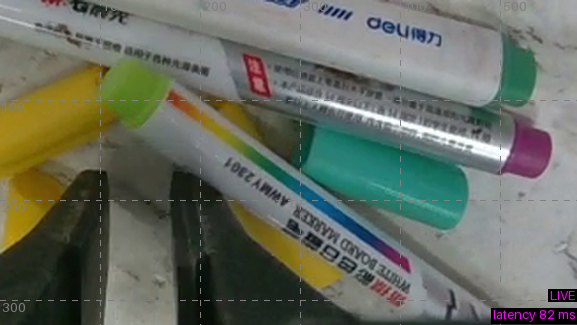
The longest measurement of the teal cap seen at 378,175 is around 3.2cm.
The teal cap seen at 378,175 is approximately 1.1cm in width.
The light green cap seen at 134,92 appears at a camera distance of 12.5cm.
